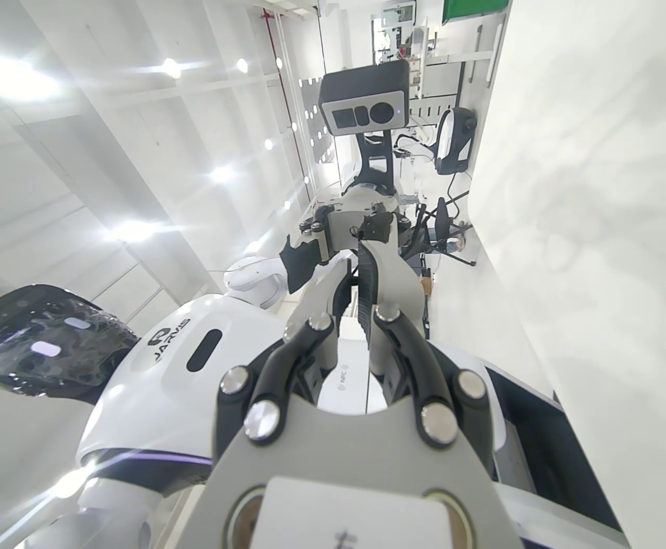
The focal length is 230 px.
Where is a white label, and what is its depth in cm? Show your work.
Position in the image: (302, 513)
Opposite edges: (260, 512), (447, 512)
Apparent size = 447 - 260 = 187 px
True size ≈ 3.6 cm
Depth = focal length · true size / apparent size = 230 · 3.6 / 187 = 4.4 cm
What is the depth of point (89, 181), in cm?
279.7
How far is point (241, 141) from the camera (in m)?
4.63
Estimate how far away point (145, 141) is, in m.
3.23
